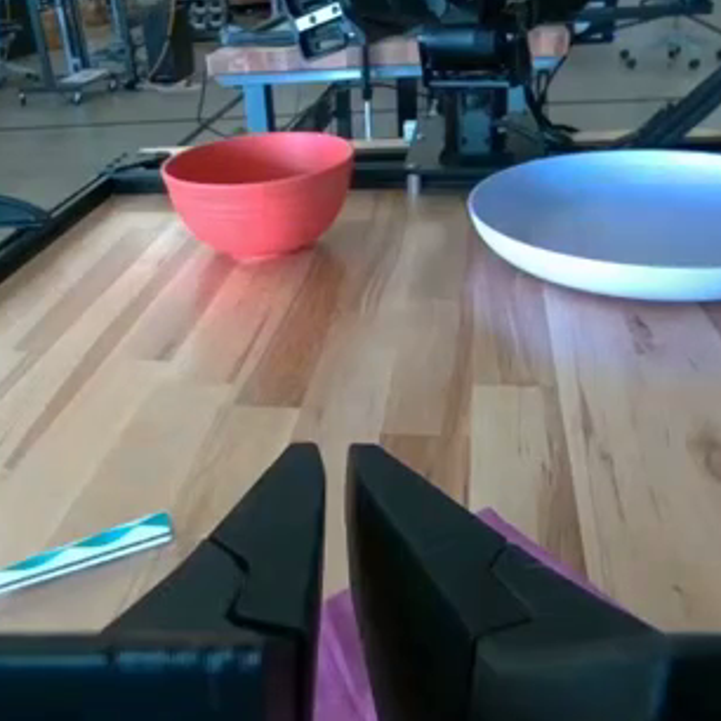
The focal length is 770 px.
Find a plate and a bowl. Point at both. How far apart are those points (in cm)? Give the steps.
Plate: at (644, 225), depth ≈ 57.4 cm
Bowl: at (258, 187), depth ≈ 54.0 cm
Gap across the image ≈ 29.2 cm
Depth gap = 57.4 - 54.0 = 3.4 cm
Total distance = √(gap across the image² + depth gap²) = √(29.2² + 3.4²) = 29.4 cm
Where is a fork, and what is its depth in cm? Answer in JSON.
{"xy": [142, 533], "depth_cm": 33.2}
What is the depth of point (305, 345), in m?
0.477
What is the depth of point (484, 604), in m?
0.063
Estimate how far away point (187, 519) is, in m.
0.344
